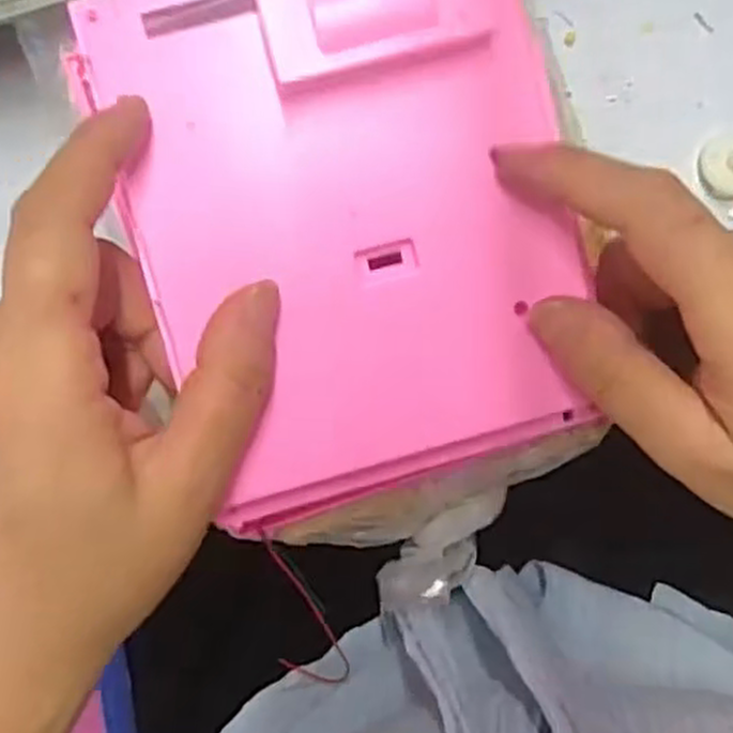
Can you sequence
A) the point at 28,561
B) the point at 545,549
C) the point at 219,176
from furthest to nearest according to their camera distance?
the point at 545,549 > the point at 219,176 > the point at 28,561

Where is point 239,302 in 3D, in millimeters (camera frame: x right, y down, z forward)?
(-34, -17, 221)

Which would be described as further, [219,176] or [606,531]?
[606,531]

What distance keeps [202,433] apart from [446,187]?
0.096 m

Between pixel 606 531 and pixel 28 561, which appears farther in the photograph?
pixel 606 531

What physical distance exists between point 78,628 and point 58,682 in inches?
0.76

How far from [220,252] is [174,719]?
25.8cm

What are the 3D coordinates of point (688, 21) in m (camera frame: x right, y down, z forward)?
(0.117, -0.125, 0.301)

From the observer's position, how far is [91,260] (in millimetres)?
203

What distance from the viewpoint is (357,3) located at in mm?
215

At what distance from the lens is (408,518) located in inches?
11.63

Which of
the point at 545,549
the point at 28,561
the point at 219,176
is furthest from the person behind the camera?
the point at 545,549

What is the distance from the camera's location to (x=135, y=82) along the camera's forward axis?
0.746 feet

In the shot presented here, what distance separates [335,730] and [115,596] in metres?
0.141

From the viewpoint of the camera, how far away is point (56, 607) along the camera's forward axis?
0.688 feet

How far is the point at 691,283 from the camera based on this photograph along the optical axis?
8.12 inches

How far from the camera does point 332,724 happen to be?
325 millimetres

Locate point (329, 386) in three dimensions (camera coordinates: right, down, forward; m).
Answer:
(-0.011, 0.006, 0.244)

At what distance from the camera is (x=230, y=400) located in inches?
8.66

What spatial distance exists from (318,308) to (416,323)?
2.9 cm

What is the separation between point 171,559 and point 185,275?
0.252 ft

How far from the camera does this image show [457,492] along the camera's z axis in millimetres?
283

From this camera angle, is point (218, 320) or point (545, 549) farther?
point (545, 549)
